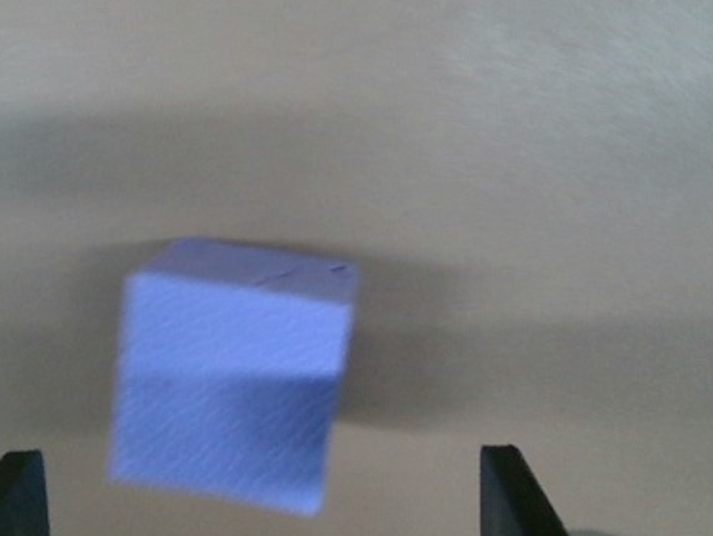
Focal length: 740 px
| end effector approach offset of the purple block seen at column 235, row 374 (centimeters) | 3 |
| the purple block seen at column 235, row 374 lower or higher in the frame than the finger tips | higher |
